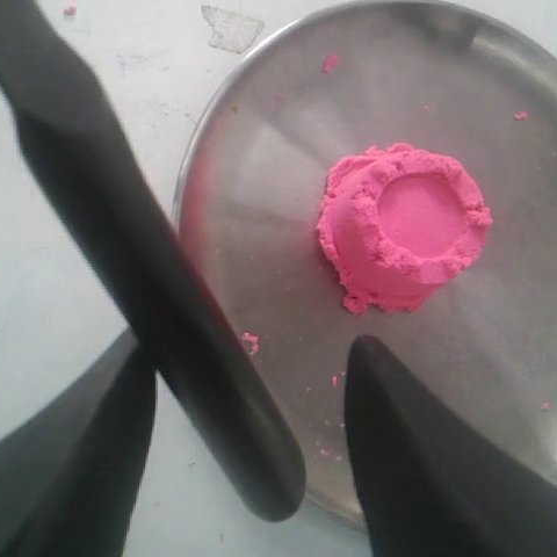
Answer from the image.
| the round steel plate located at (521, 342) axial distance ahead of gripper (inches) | 5 |
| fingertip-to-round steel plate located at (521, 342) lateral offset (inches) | 5 right |
